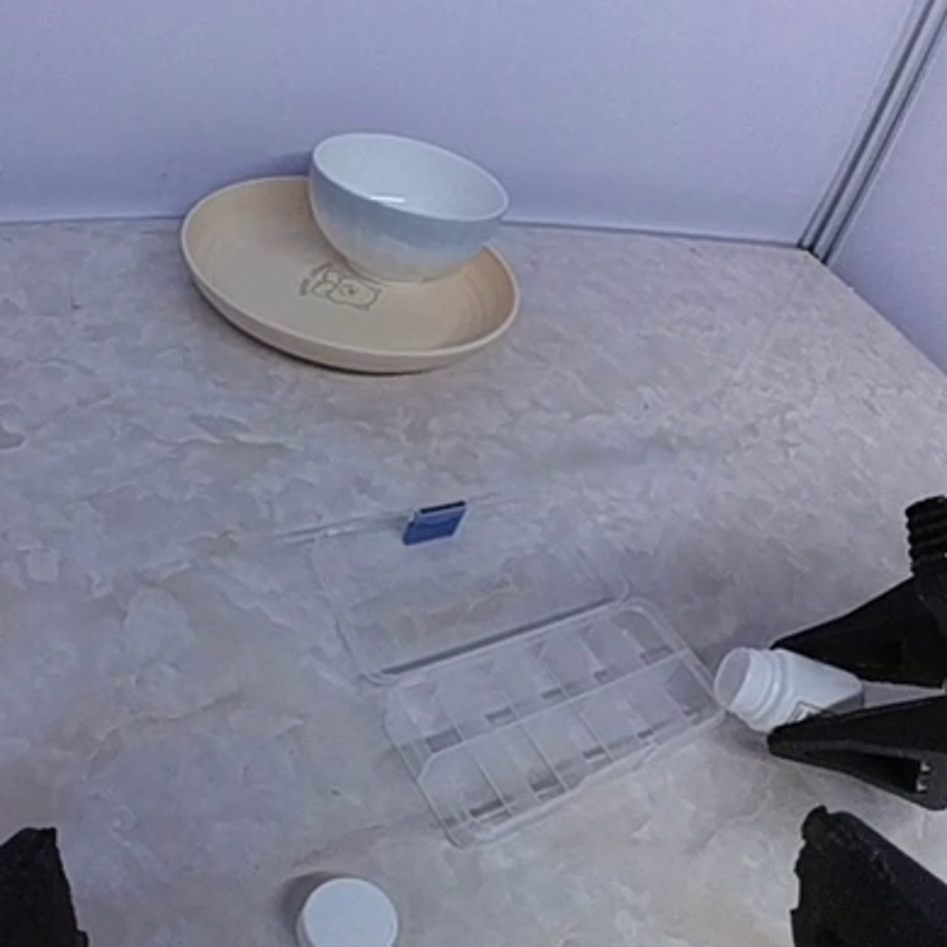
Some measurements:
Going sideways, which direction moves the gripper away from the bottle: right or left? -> left
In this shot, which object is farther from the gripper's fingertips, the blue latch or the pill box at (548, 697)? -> blue latch
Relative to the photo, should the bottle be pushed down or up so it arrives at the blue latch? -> up
